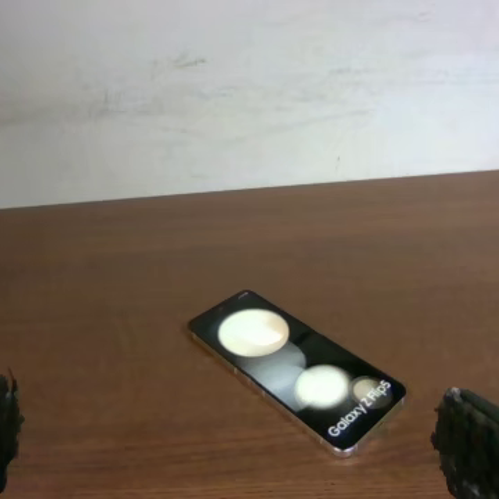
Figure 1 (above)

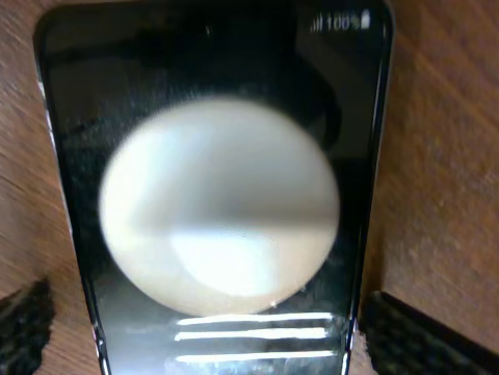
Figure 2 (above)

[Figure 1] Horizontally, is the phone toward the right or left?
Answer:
Right
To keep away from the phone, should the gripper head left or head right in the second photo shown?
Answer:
Right
